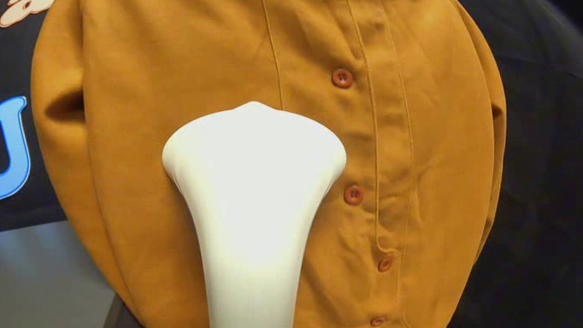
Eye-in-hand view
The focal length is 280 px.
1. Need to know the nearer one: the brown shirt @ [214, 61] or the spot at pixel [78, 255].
The brown shirt @ [214, 61].
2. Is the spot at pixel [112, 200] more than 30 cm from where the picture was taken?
No.
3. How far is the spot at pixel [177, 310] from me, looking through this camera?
16.9 cm.
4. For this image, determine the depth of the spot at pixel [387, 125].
21.0 cm.
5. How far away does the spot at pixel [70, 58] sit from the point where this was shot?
14.9 cm.
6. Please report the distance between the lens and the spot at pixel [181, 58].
16.8 cm.
